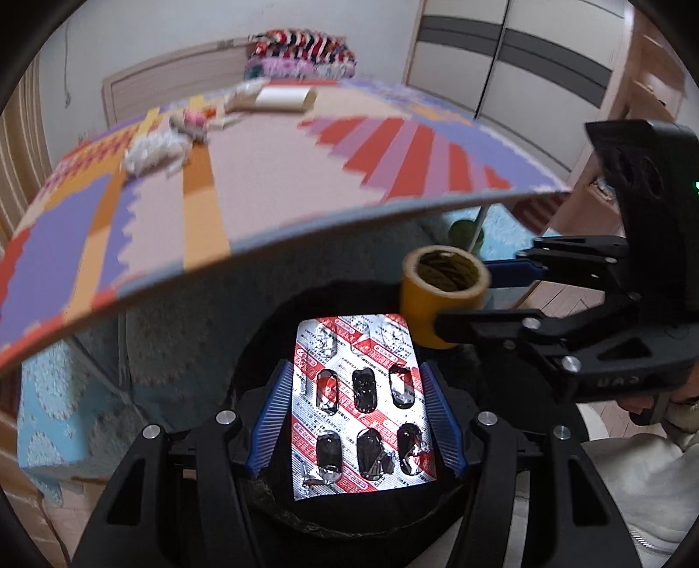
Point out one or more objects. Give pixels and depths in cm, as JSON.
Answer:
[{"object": "pink toy", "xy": [195, 120], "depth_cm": 20.0}, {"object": "red-and-silver empty pill blister pack", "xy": [361, 411], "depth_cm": 10.6}, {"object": "white roll", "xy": [284, 98], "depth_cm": 25.0}, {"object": "patterned foam mat", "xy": [262, 175], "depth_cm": 17.2}, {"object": "black-lined trash bin", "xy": [271, 341], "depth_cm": 22.2}, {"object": "tape roll", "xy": [444, 297], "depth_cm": 12.2}]

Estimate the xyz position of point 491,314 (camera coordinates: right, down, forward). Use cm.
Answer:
(6.0, 0.7, 11.0)

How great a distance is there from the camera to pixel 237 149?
198 millimetres

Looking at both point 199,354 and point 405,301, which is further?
point 199,354

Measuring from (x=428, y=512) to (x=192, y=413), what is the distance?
0.33 meters

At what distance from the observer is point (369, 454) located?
3.71 inches

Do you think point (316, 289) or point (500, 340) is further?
point (316, 289)

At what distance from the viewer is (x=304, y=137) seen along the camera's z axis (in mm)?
222

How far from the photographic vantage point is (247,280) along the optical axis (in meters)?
0.42

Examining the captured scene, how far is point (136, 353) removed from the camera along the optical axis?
328 mm

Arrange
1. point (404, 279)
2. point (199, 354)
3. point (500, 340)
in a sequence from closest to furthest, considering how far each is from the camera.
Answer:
point (500, 340)
point (404, 279)
point (199, 354)

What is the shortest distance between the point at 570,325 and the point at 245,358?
217mm

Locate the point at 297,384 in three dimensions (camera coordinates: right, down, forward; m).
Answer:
(-0.027, 0.039, 0.116)

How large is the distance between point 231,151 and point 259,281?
0.845 feet

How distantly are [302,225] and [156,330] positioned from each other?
379 mm

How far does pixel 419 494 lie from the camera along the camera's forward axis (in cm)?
19.2

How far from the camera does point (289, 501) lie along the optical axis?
16.1 cm

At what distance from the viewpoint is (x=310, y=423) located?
0.340 feet
